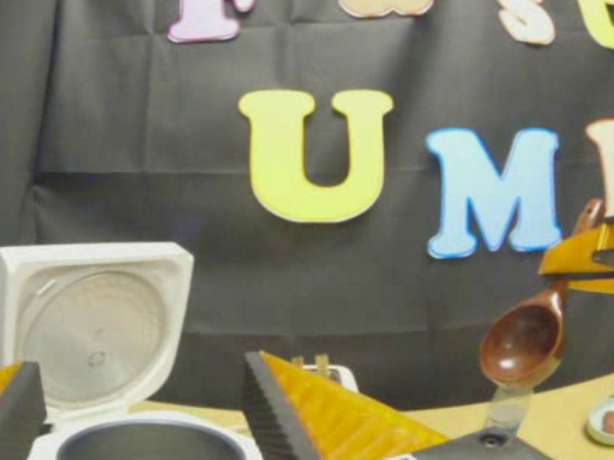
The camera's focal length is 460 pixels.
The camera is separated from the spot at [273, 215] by 40 in.
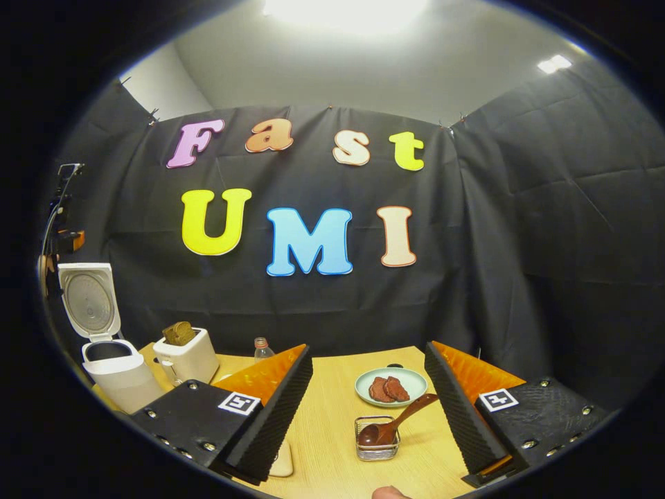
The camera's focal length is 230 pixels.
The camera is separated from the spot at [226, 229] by 32 in.
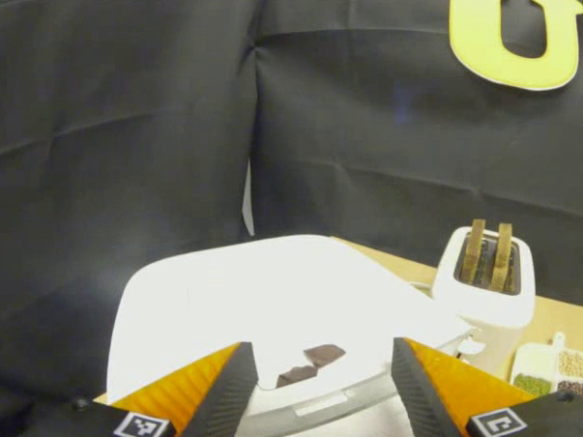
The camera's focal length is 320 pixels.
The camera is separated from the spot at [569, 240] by 19 in.
